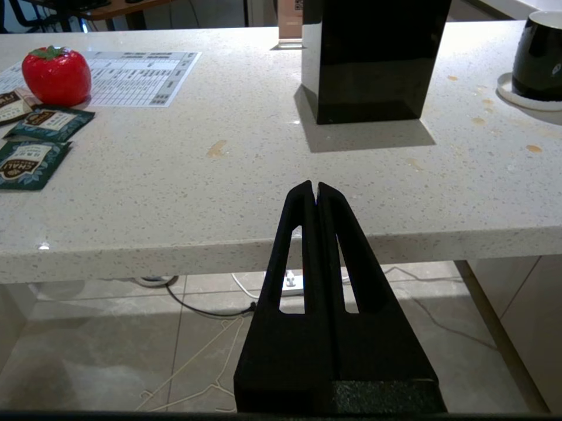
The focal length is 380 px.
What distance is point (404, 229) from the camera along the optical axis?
1.133 feet

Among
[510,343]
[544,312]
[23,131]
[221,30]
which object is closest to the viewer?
[23,131]

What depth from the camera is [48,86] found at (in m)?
0.491

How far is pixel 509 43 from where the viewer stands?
68.8 centimetres

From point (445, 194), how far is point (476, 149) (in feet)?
0.330

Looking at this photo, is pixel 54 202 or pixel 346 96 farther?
pixel 346 96

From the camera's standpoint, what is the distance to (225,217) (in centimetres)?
35.9

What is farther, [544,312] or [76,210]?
[544,312]

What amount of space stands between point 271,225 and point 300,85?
12.08 inches

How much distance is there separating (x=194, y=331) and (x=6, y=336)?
0.571 meters

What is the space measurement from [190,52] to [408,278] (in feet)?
3.541

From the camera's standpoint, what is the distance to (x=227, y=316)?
129.3cm

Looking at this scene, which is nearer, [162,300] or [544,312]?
[544,312]

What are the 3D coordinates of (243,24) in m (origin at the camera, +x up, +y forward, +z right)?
(0.858, 1.741, -0.168)

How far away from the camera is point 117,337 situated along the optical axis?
48.54 inches

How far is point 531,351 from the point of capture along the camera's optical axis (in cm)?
101.9

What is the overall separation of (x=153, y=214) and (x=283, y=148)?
169 mm

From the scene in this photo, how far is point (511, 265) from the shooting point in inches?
42.53

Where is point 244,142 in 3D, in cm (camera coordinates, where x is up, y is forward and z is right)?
(8.2, 45.4, -4.1)

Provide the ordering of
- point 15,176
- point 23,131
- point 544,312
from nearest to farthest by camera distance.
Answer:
point 15,176
point 23,131
point 544,312

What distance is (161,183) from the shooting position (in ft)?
1.312

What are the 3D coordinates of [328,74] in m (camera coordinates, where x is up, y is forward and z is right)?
(0.160, 0.443, 0.057)

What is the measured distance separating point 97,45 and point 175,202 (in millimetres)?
534
